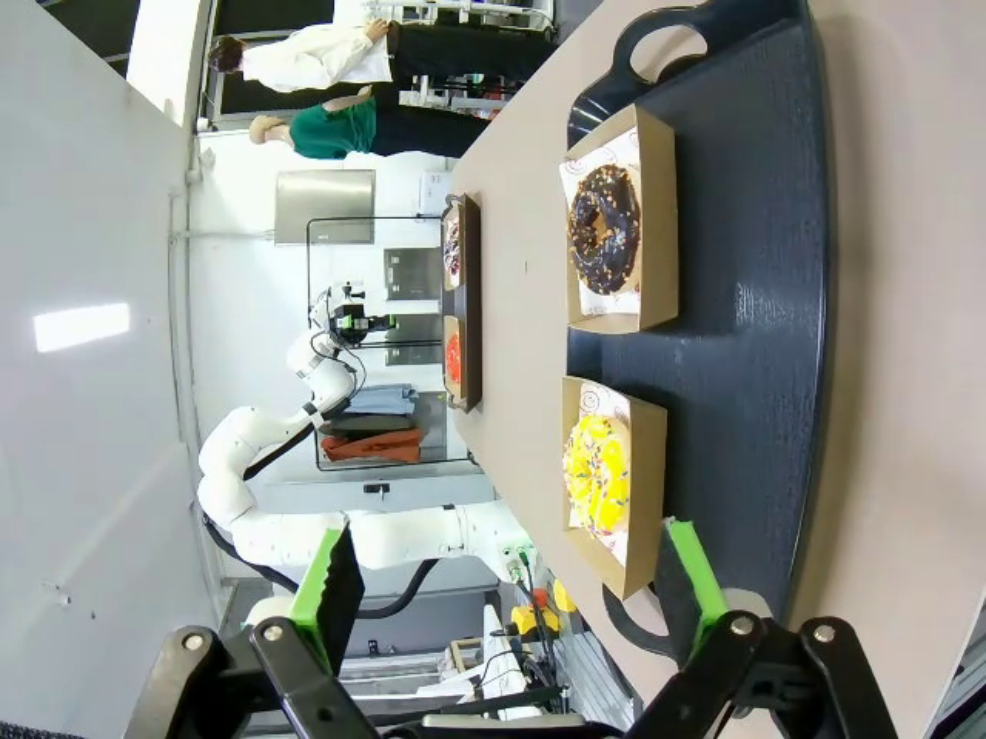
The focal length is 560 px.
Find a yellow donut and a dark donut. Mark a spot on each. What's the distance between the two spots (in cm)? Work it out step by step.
Yellow donut: at (596, 450), depth ≈ 40.0 cm
Dark donut: at (601, 247), depth ≈ 37.8 cm
Gap in the image plane ≈ 14.4 cm
Depth gap = 40.0 - 37.8 = 2.2 cm
Total distance = √(gap in the image plane² + depth gap²) = √(14.4² + 2.2²) = 14.6 cm
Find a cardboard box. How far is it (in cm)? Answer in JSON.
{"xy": [649, 419], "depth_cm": 34.7}
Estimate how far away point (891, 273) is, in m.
0.186
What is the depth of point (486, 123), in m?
2.855
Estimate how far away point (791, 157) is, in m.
0.231
